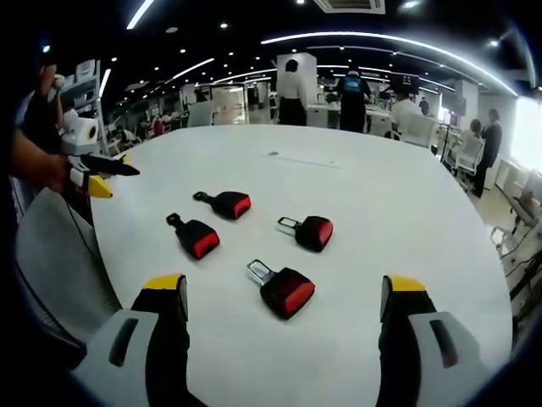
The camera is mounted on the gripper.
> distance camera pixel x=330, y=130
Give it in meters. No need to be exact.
1.06
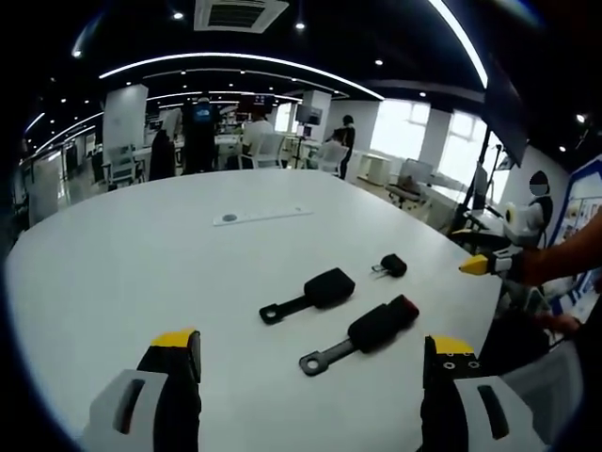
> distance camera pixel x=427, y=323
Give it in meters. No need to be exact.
0.29
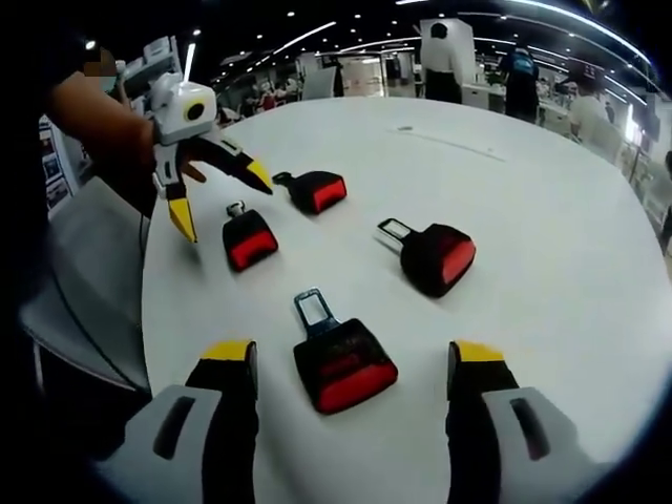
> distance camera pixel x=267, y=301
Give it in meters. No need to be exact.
0.19
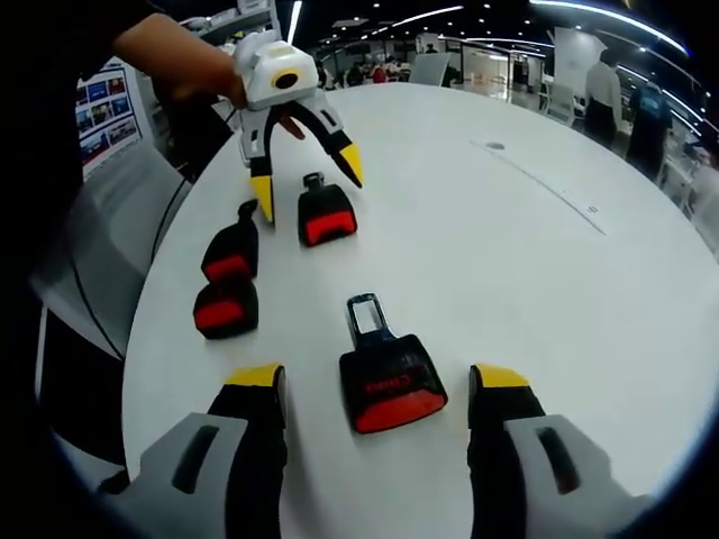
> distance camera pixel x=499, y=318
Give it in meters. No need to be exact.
0.14
